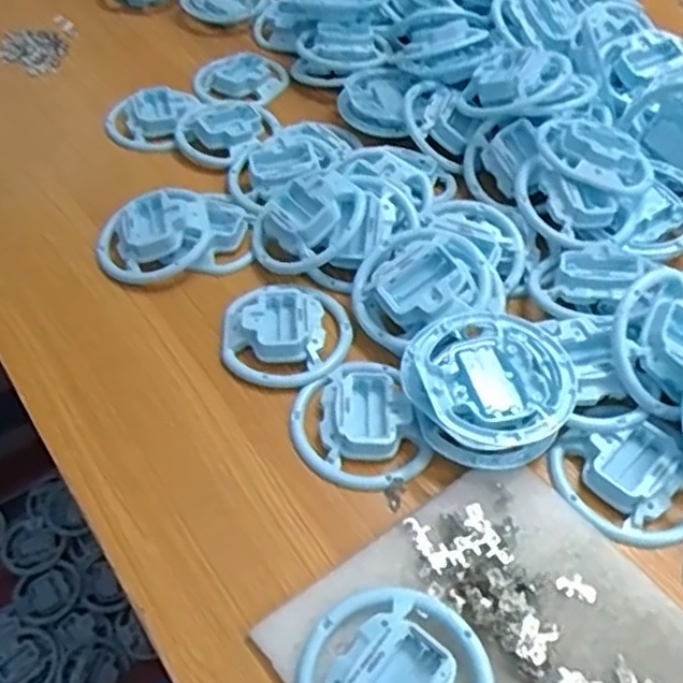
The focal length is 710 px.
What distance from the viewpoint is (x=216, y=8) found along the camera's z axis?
86.8 cm

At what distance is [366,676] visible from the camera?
1.234 feet

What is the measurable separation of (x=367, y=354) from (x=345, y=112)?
0.295m

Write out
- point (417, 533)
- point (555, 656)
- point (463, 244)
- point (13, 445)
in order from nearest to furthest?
point (555, 656) < point (417, 533) < point (463, 244) < point (13, 445)

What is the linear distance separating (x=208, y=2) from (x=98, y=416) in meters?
0.595

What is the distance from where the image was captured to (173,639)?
1.339ft

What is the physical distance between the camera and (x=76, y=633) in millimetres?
1046

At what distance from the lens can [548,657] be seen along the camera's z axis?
15.80 inches

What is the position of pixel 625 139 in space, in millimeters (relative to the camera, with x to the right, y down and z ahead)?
(239, -171, 616)

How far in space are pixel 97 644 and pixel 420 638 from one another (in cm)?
81.2

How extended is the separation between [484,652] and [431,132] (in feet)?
1.502

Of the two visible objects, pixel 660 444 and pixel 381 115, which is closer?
pixel 660 444

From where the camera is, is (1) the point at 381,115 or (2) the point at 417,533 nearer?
(2) the point at 417,533

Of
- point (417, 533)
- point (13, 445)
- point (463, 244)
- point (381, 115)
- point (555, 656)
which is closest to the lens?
point (555, 656)

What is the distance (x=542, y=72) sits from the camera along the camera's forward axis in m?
0.652

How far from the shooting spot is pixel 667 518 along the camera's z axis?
0.473m

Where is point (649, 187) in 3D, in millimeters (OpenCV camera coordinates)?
(259, -130, 616)

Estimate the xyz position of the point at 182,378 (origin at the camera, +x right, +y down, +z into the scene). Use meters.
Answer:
(-0.122, 0.028, 0.537)

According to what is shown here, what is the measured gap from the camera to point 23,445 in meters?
1.136

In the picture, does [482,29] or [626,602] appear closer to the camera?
[626,602]

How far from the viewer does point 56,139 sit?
3.074 ft

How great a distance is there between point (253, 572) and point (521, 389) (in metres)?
0.211

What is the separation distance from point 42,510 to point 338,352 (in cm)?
84.5
